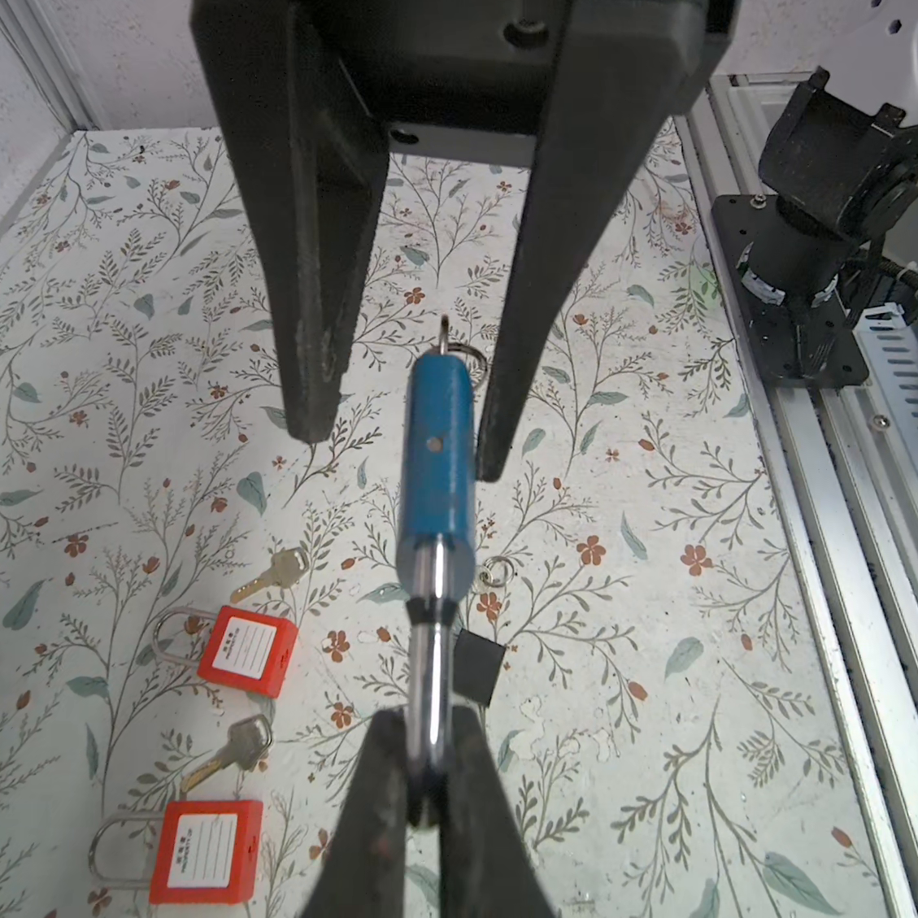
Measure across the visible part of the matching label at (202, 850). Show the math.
Actual size ~ 3.0 cm
Edge pixels: (173, 849), (234, 852)
Size in pixels = sqrt((234 - 173)**2 + (852 - 849)**2) = 61 px
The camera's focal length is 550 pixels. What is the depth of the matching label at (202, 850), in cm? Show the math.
Depth = focal length * actual size / size in pixels = 550 * 3.0 / 61 = 27.0 cm
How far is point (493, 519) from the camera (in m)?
0.366
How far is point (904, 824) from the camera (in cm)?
26.7
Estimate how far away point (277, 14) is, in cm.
8.9
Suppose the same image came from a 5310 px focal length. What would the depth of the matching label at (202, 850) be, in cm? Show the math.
Depth = focal length * actual size / size in pixels = 5310 * 3.0 / 61 = 261.1 cm
